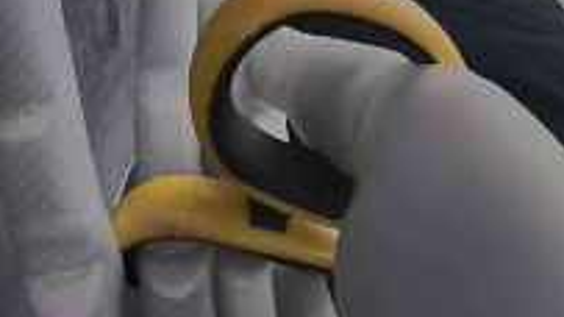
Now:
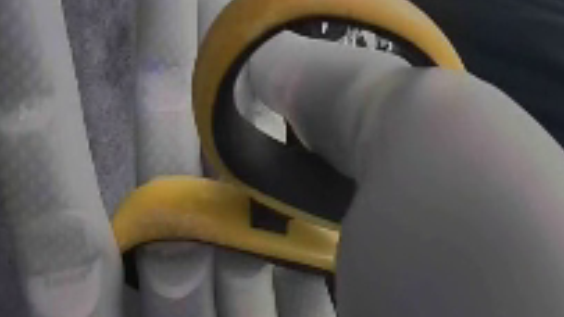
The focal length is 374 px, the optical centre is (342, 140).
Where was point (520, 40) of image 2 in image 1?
[493, 62]
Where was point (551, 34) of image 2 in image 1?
[523, 54]
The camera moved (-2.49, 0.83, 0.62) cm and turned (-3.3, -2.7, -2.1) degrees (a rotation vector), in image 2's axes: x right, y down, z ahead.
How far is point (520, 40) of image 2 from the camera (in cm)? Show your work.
In image 1: (493, 62)
Lens distortion: too large to triangulate
Depth by eye ≈ 134.2 cm
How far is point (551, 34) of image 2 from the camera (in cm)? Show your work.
In image 1: (523, 54)
Lens distortion: too large to triangulate
Depth by eye ≈ 140.8 cm
